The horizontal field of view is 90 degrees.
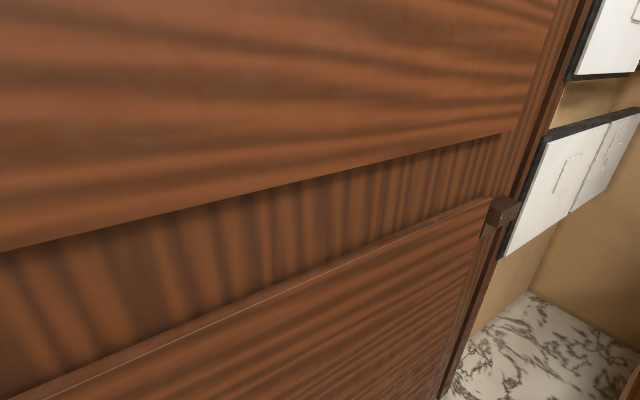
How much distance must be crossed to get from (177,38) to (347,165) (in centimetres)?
29.5

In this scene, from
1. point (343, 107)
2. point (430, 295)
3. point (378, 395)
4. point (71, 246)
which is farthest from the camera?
point (378, 395)

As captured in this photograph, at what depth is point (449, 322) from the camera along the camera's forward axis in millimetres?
1157

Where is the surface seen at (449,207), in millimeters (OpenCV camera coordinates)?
(347, 20, 861)

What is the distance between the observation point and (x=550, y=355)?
1.905 metres

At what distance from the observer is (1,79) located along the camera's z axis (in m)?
0.250

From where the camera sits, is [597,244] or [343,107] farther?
[597,244]

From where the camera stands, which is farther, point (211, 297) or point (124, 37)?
point (211, 297)

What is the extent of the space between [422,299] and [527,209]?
0.569 meters

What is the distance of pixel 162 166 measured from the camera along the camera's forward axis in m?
0.348

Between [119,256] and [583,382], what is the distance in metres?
2.366

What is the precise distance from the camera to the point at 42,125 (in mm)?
275

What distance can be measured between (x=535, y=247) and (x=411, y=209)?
5.778 feet

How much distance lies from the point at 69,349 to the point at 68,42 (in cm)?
35.7

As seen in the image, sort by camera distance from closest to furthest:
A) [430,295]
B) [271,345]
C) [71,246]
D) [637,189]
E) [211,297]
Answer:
1. [71,246]
2. [211,297]
3. [271,345]
4. [430,295]
5. [637,189]

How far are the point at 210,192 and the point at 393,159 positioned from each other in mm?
374

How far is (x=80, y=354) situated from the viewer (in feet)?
1.341

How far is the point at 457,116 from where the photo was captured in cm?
65.3

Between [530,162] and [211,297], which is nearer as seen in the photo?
[211,297]

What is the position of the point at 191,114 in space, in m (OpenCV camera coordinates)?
(-0.138, -0.092, 0.344)

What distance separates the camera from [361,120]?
0.497 meters

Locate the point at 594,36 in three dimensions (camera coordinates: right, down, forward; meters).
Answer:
(0.765, -0.456, 0.896)

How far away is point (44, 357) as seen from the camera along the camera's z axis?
38.3 centimetres
